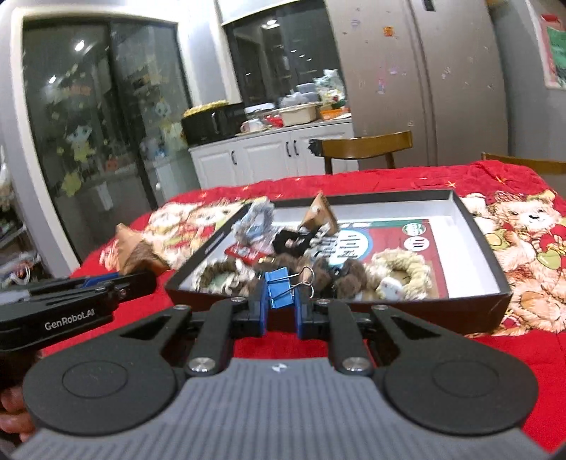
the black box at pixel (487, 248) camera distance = 8 in
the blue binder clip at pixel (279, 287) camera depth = 5 in
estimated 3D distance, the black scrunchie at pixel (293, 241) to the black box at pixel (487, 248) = 9 in
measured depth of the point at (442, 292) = 8 in
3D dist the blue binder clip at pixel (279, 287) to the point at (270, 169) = 74 in
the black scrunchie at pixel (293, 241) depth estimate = 13 in
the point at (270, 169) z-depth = 77 in
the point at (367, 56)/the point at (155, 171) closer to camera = the point at (367, 56)
